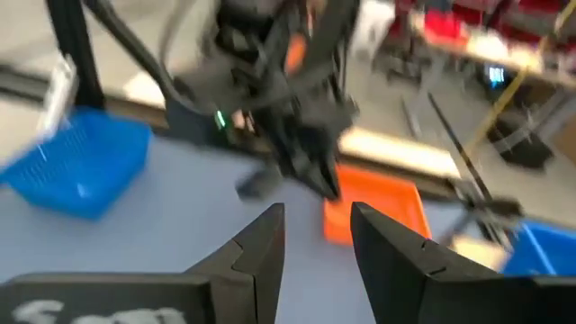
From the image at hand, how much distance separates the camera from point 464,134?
8.621ft

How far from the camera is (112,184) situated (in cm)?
37.3

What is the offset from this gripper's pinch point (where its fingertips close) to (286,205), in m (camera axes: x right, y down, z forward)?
(-0.014, 0.047, 0.343)

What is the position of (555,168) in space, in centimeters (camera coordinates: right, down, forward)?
(244.5, 4.7, 264.6)

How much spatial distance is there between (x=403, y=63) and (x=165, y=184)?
11.398 ft

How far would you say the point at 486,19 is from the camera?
10.659ft

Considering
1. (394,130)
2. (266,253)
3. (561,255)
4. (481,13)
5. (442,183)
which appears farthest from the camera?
(481,13)

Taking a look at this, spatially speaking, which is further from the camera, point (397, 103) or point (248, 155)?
point (397, 103)

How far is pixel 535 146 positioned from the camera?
2.437 meters

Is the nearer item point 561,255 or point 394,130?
point 561,255

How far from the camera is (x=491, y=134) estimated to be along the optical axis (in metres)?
2.696

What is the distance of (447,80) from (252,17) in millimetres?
3946

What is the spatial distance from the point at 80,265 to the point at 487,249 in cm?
42.2

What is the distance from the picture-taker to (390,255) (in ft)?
0.241

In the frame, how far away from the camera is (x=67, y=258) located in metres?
0.321

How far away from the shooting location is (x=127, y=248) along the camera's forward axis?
0.345m

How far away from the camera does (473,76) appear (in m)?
3.451

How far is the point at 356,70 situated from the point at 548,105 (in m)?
1.769

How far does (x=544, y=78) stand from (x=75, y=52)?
2.559 metres

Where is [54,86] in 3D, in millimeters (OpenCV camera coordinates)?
(-350, -115, 430)

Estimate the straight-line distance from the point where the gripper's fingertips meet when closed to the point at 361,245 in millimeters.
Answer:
22

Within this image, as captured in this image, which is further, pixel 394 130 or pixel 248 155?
pixel 394 130

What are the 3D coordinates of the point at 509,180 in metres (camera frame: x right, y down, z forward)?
(1.782, 0.136, 2.330)

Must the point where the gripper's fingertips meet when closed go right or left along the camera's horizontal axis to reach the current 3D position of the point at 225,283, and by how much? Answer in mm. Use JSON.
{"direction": "left", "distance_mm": 19}

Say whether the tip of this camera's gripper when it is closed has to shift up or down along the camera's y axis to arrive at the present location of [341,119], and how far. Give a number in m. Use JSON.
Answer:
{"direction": "up", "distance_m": 0.061}

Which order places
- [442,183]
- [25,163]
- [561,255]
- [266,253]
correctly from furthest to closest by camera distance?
[442,183], [25,163], [561,255], [266,253]

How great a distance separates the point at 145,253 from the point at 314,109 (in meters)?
0.260
